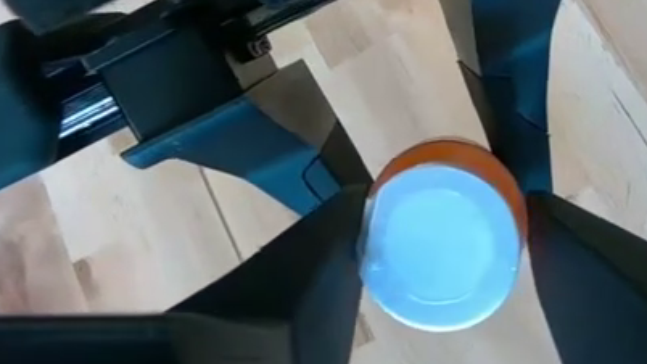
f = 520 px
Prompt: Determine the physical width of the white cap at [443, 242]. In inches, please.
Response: About 1.1 inches.

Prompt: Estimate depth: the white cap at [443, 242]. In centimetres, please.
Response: The depth is 9.0 centimetres.

